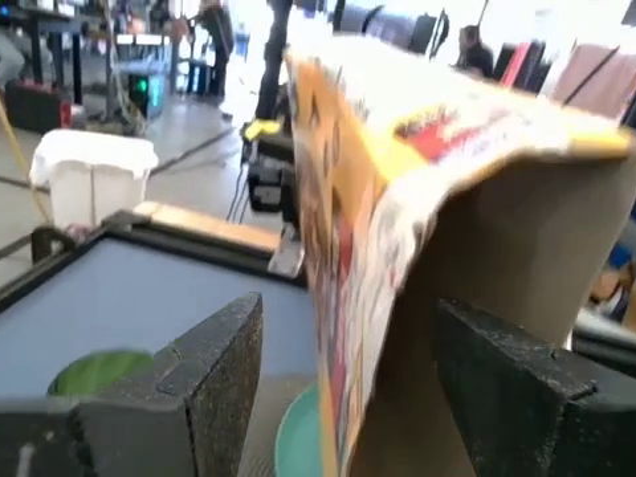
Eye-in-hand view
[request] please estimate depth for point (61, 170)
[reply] It's 1.75 metres away.
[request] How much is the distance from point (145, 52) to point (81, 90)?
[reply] ~0.78 metres
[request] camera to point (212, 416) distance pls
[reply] It's about 0.07 metres away.
